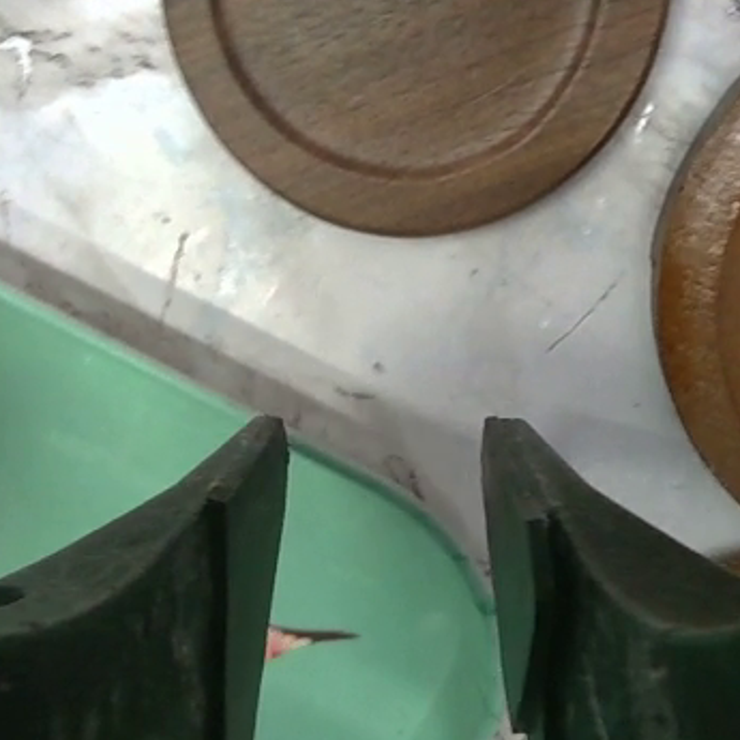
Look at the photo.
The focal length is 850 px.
How far forward along the tool axis does the green tray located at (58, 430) sit relative to the gripper's fingertips in cm?
Approx. 2.2 centimetres.
Determine how far the end effector tips are from the dark brown coaster located at (415, 1). Measure in cm.
My estimate: 7.5 centimetres.
gripper has to go left to reach the green tray?
yes
